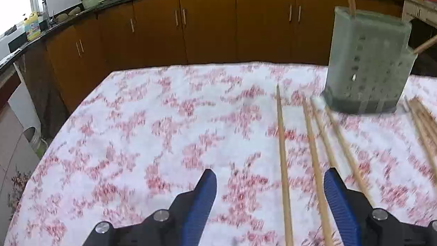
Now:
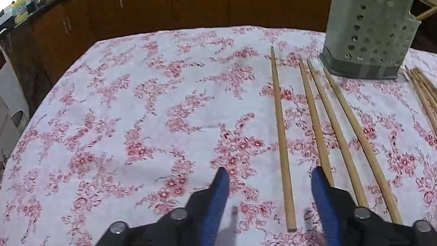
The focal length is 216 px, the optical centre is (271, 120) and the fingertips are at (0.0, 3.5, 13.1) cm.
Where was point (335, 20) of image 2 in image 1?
[335, 60]
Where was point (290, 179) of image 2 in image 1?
[290, 212]
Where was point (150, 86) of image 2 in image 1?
[166, 124]
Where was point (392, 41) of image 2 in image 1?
[389, 78]
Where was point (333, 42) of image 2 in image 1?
[333, 82]
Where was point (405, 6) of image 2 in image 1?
[401, 43]
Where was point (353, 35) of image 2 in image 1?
[351, 75]
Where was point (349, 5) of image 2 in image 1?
[347, 46]
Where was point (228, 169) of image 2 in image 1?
[237, 203]
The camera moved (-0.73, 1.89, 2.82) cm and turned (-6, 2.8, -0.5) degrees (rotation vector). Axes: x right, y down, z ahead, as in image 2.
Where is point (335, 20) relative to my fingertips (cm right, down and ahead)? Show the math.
Same point in image 1: (335, 60)
Lens distortion: too large to triangulate
Depth ≈ 25.6 cm
Right of the camera ≈ 8.5 cm
Down from the camera ≈ -13.3 cm
From the fingertips = (right, down, depth) − fingertips = (8.5, -13.3, 25.6) − (0.0, 3.5, 13.1) = (8.5, -16.8, 12.5) cm
Between the fingers? no
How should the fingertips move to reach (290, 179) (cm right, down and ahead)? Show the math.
Same point in image 1: (290, 212)
Lens distortion: too large to triangulate
Depth ≈ 17.3 cm
Right of the camera = (x − centre x) × depth ÷ focal length = (290 − 271) × 17.3 ÷ 216 = 1.5 cm
Down from the camera = (y − centre y) × depth ÷ focal length = (179 − 120) × 17.3 ÷ 216 = 4.7 cm
From the fingertips = (right, down, depth) − fingertips = (1.5, 4.7, 17.3) − (0.0, 3.5, 13.1) = (1.5, 1.2, 4.2) cm
Between the fingers? no
